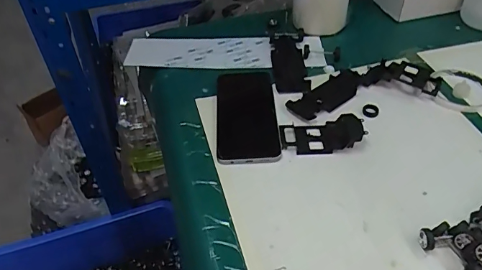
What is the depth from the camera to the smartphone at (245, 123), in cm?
52.5
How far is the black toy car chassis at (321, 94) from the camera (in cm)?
54.9
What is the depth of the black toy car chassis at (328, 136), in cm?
48.9
